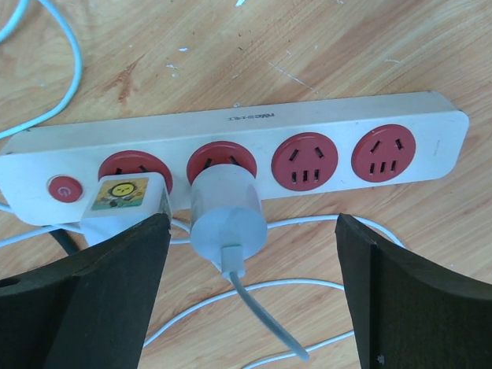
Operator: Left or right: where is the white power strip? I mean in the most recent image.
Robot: Left
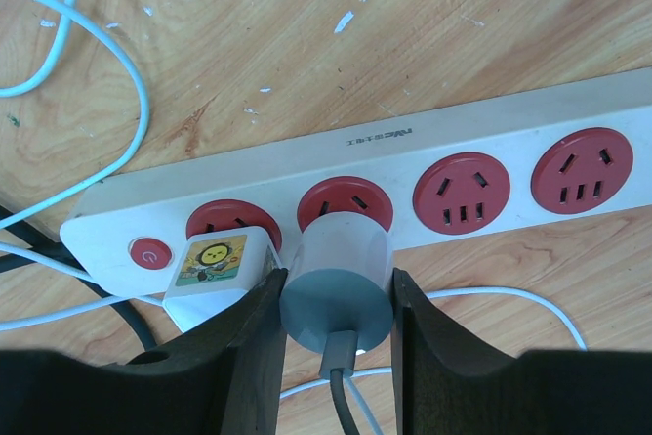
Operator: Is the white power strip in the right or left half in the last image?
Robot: Right
